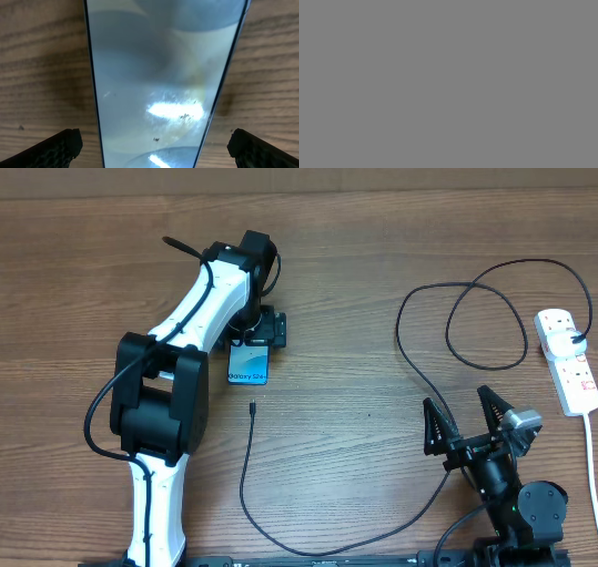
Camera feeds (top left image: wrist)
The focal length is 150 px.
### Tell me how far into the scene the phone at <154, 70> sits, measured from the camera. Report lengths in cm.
About 8.8 cm

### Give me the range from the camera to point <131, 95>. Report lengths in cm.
About 9.7 cm

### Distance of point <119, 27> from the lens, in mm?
About 78 mm

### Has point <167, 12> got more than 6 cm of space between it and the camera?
Yes

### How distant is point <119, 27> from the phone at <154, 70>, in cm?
About 2.9 cm

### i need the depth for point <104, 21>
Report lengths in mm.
About 78 mm

